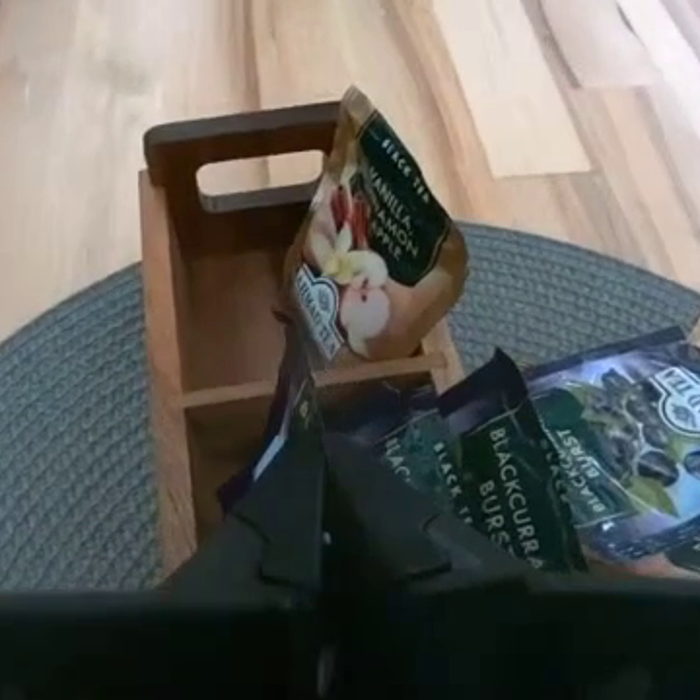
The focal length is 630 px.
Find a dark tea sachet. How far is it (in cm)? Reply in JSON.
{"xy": [662, 448], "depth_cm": 18.0}
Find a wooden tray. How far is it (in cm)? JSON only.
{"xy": [216, 240], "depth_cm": 21.6}
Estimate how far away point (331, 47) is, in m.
0.308
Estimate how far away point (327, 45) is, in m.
0.309
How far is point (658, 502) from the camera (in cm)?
17.2
